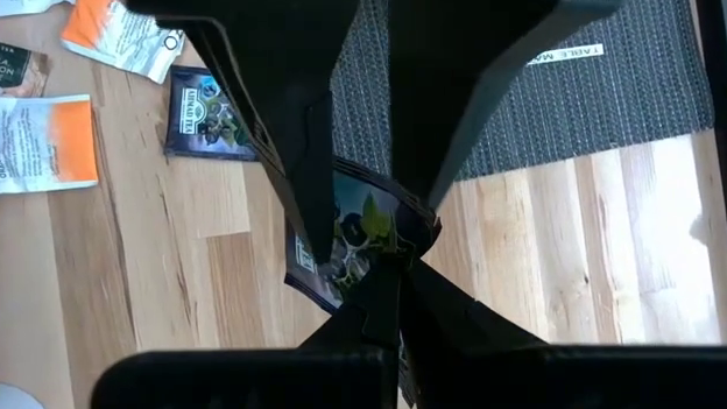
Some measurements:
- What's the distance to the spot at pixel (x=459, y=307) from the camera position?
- 7.1cm
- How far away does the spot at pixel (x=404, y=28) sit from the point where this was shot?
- 10.8cm
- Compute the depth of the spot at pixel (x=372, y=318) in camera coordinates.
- 6.7cm
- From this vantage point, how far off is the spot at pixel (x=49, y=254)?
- 25.4cm
